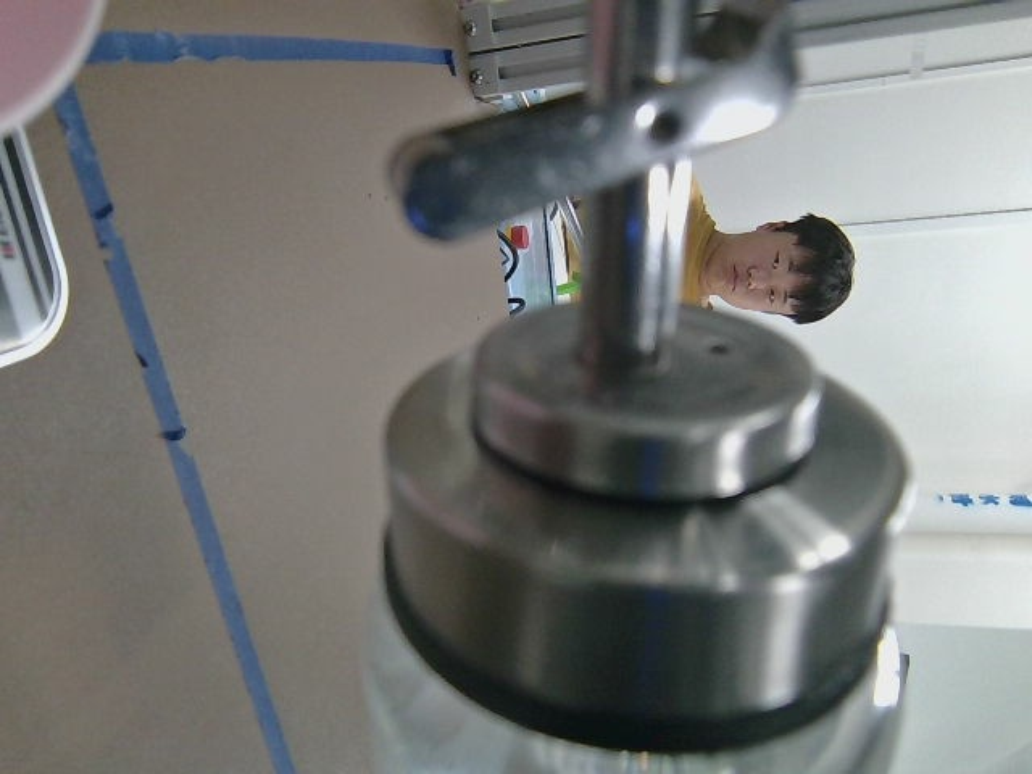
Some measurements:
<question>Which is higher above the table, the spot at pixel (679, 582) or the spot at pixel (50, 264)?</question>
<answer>The spot at pixel (679, 582).</answer>
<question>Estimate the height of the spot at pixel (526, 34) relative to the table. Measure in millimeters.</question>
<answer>52 millimetres.</answer>
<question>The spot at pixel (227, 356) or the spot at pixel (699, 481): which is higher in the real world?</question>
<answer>The spot at pixel (699, 481).</answer>
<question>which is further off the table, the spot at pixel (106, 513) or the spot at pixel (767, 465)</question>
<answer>The spot at pixel (767, 465).</answer>
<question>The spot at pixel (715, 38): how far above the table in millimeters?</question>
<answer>189 millimetres.</answer>
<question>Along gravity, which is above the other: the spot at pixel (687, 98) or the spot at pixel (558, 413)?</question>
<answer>The spot at pixel (687, 98).</answer>
